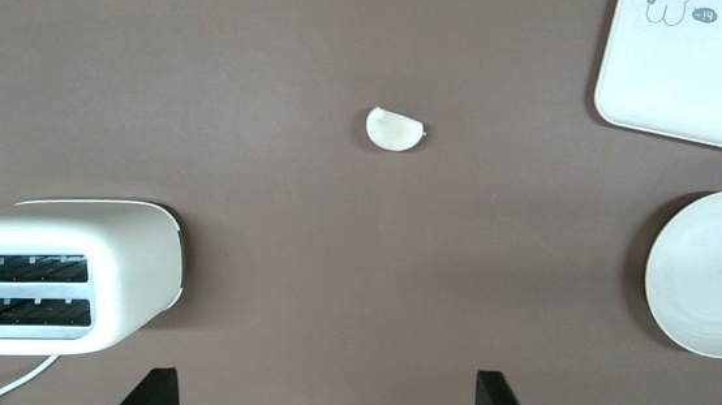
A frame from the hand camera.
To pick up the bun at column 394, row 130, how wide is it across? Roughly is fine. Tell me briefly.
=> Around 4 centimetres across.
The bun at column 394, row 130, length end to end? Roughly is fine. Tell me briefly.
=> 6 centimetres, roughly.
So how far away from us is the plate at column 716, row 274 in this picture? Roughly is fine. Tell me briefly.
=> Roughly 60 centimetres.
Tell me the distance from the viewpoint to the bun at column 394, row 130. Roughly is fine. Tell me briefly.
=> I'd say 56 centimetres.
